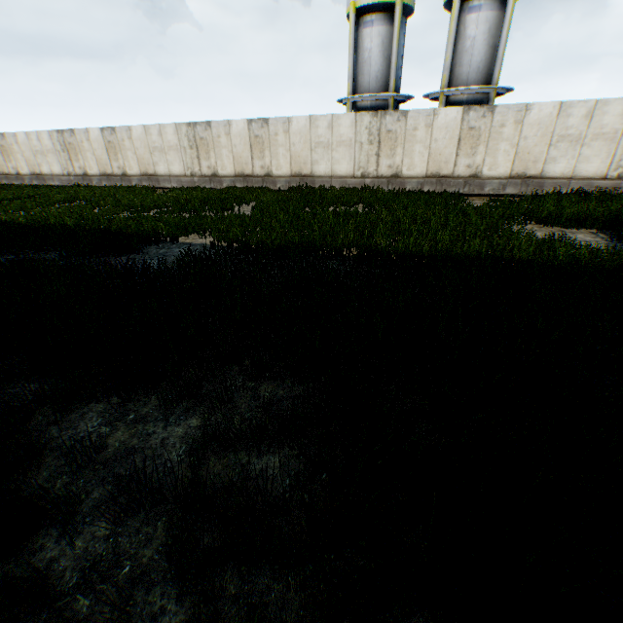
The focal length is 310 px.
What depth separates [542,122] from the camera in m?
13.3

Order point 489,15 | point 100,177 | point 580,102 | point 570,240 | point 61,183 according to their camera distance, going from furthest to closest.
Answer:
point 61,183 → point 100,177 → point 489,15 → point 580,102 → point 570,240

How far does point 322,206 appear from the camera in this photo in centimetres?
1266

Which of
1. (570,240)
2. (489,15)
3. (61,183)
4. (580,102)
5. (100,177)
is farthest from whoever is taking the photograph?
(61,183)

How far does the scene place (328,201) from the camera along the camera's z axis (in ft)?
44.9

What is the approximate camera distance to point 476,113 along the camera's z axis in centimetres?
1393

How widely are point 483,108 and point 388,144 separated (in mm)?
4188

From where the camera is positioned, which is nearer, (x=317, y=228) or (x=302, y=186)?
(x=317, y=228)

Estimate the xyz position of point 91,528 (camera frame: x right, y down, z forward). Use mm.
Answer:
(-1548, 1521, 2188)

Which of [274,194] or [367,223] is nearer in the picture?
[367,223]

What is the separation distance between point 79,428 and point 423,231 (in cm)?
807

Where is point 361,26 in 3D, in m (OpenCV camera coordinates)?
(3.03, -17.22, 18.84)

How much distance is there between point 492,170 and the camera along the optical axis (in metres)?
14.7

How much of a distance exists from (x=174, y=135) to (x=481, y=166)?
1745cm

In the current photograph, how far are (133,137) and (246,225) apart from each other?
16175 mm

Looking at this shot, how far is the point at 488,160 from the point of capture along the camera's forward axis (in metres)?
14.5

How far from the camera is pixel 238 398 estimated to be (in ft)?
10.8

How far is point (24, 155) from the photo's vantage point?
2381 centimetres

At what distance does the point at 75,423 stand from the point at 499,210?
11.5 metres

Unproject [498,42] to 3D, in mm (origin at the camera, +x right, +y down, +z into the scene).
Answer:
(10283, -14770, 17094)

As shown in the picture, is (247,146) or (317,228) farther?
(247,146)

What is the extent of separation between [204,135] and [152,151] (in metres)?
4.26

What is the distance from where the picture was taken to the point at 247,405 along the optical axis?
126 inches
